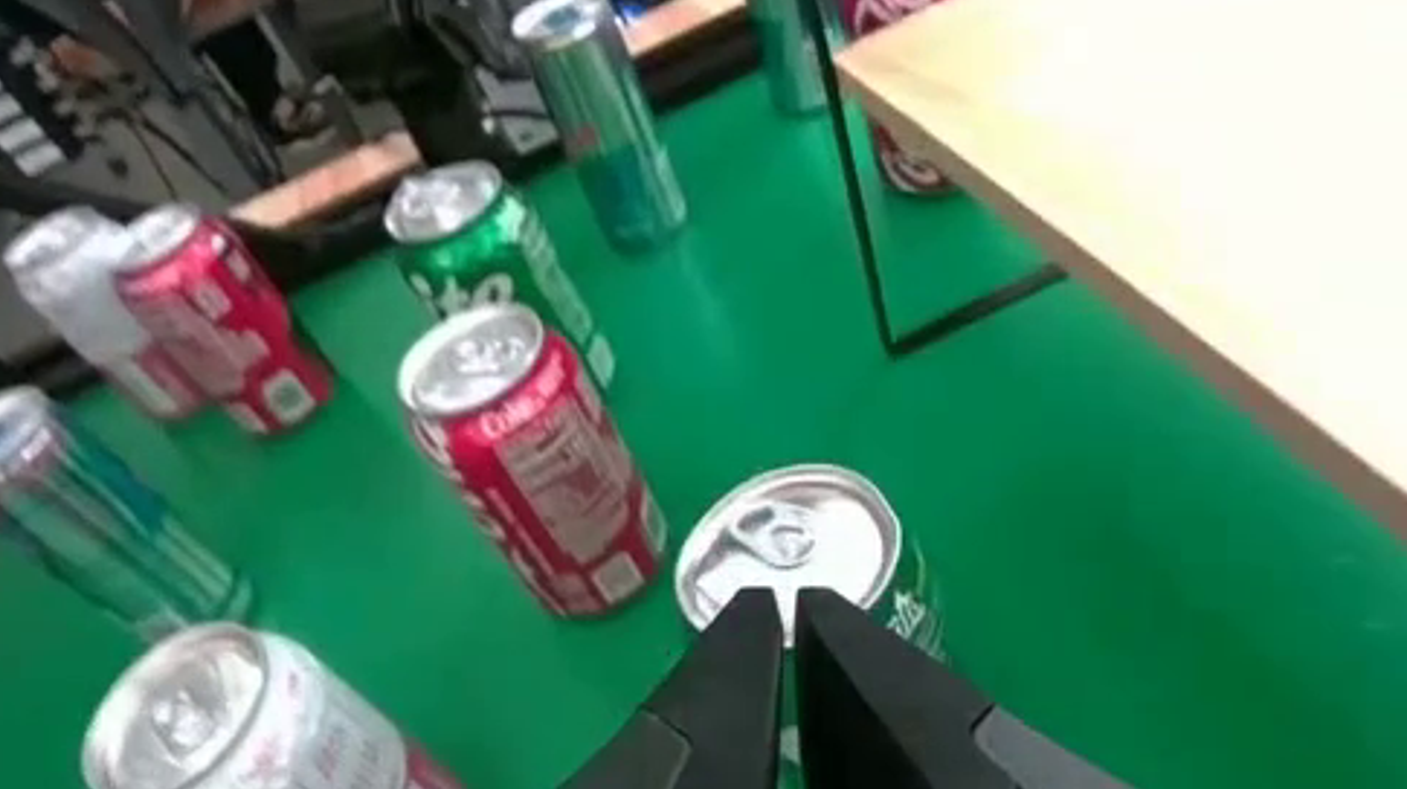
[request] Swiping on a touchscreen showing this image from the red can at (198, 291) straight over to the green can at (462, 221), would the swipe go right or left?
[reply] Right.
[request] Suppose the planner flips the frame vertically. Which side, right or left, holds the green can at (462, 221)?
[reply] Left.
